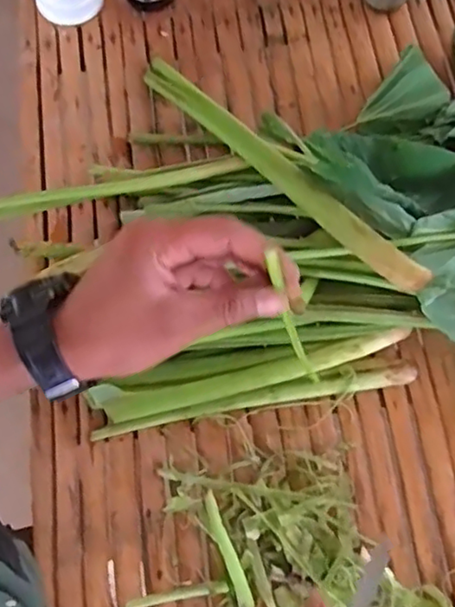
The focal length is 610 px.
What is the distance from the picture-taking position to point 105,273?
0.331 metres

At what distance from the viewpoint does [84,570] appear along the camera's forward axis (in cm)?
62.7

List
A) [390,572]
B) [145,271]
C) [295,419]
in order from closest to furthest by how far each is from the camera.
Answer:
[145,271]
[390,572]
[295,419]

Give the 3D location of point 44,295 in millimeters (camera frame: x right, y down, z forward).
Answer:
(-104, -4, 348)

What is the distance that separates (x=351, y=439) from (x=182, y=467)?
0.605 ft

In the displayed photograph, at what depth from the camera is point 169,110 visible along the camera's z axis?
797 millimetres

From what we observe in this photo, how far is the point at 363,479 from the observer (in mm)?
654

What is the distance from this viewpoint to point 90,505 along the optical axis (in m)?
0.655

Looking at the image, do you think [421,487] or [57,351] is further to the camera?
[421,487]

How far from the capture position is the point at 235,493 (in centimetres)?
63.9

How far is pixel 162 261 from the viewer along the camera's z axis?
33.2cm

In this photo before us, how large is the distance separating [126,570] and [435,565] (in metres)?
0.312

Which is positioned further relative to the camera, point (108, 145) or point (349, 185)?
point (108, 145)

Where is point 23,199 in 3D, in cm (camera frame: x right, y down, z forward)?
(-22.2, -11.3, 66.3)

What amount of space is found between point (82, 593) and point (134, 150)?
524 mm

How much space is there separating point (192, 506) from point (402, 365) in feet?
0.884

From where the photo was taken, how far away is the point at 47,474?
66.8cm

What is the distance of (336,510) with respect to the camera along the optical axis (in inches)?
25.02

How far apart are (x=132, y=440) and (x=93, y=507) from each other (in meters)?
0.080

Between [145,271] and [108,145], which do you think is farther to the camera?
[108,145]

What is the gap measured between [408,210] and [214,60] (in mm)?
353

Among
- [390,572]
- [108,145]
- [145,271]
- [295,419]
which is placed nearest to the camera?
[145,271]

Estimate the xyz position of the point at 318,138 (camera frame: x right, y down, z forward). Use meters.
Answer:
(0.108, -0.194, 0.722)
